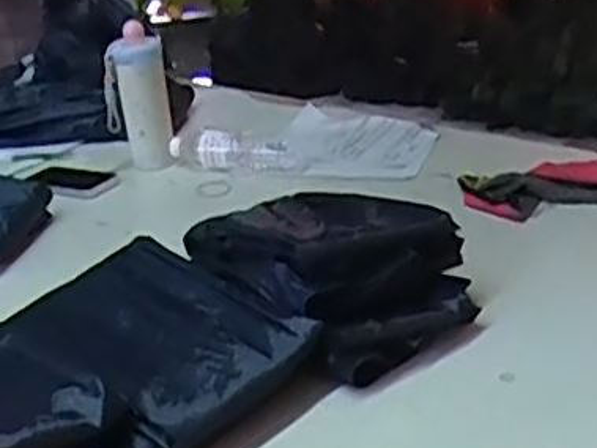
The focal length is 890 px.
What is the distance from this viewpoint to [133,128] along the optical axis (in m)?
1.455

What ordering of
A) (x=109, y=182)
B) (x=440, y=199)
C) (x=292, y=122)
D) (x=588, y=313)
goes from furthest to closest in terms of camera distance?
(x=292, y=122) > (x=109, y=182) > (x=440, y=199) > (x=588, y=313)

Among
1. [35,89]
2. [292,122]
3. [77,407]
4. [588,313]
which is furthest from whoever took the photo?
[35,89]

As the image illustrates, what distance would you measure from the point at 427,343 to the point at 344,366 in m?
0.092

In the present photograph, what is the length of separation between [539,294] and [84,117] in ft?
3.185

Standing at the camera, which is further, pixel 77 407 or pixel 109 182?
pixel 109 182

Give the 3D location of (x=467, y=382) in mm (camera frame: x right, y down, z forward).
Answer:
(162, 152, 865)

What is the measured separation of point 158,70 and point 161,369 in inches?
28.66

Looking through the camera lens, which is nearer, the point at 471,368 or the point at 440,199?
the point at 471,368

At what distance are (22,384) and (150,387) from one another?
107 millimetres

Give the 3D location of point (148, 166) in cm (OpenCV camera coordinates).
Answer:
(-24.5, -9.4, 145.8)

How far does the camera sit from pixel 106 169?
4.941 ft

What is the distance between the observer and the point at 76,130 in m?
1.612

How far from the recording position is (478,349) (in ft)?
2.921

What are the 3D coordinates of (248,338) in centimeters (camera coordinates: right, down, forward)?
(-4.7, 10.7, 83.6)

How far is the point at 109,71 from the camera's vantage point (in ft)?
4.674

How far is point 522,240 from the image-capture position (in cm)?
106.8

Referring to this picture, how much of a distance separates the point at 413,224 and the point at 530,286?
0.162m

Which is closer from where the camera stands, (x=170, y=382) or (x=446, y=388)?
(x=170, y=382)

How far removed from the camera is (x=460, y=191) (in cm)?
125.2

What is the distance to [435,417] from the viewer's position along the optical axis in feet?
2.759

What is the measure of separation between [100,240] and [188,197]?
160mm

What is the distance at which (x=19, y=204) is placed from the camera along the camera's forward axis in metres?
1.232
